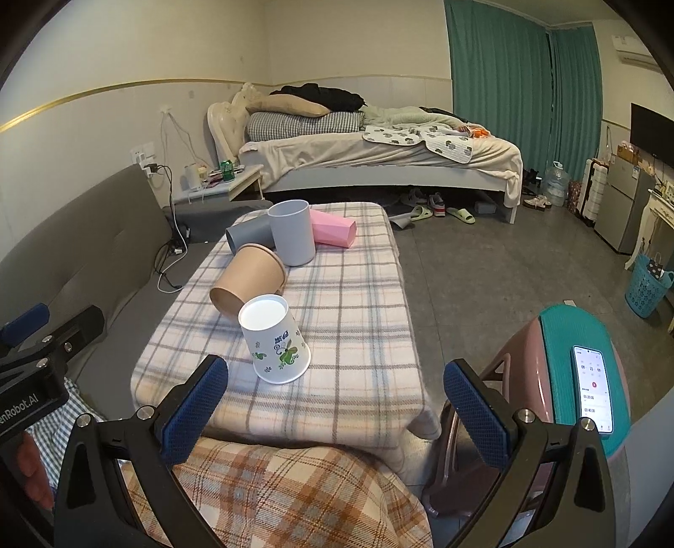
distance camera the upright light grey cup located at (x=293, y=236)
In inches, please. about 16 inches
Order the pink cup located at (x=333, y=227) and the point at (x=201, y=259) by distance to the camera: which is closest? the pink cup located at (x=333, y=227)
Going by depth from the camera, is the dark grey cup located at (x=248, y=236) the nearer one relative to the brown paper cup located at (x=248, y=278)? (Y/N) N
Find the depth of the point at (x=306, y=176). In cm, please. about 158 centimetres
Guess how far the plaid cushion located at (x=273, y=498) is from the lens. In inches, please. about 6 inches
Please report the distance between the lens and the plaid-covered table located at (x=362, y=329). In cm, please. about 33 centimetres
